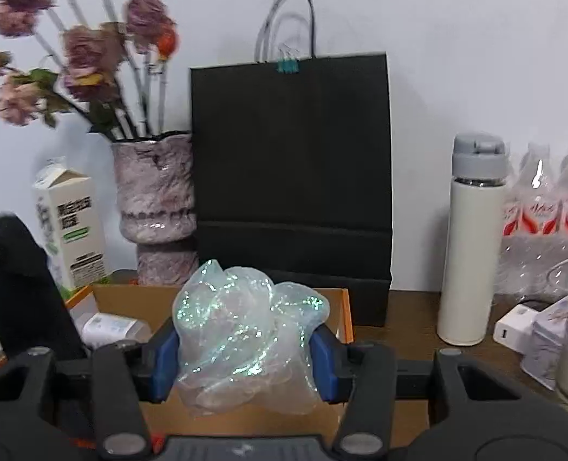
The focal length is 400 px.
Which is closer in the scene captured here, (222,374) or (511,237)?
(222,374)

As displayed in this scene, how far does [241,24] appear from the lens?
531 millimetres

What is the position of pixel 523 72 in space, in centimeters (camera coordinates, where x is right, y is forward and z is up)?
(33.1, 44.7, 21.1)

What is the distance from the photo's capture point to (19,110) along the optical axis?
42.4 cm

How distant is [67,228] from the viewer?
0.493 m

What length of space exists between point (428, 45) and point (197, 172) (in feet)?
1.163

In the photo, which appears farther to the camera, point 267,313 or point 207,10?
point 207,10

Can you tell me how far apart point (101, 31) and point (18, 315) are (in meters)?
0.367

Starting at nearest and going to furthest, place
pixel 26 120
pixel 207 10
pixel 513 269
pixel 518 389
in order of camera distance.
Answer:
pixel 518 389 < pixel 26 120 < pixel 513 269 < pixel 207 10

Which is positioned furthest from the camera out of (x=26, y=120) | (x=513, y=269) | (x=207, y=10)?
(x=207, y=10)

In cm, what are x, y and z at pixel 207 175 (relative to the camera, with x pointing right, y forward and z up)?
(-9.7, 50.4, 7.1)

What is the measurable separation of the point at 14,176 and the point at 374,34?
0.811 m

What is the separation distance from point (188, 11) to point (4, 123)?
0.539 metres

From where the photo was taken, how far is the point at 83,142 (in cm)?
68.6

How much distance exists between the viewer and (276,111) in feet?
1.515

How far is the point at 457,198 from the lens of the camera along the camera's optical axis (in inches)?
15.66

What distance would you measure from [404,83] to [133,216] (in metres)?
0.418

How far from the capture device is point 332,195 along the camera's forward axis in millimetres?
466

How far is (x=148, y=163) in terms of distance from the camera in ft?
1.681

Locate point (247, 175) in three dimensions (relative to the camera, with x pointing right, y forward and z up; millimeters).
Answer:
(-44, 492, 68)

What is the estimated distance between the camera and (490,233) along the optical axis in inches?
15.27

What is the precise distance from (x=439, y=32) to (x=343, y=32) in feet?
0.437
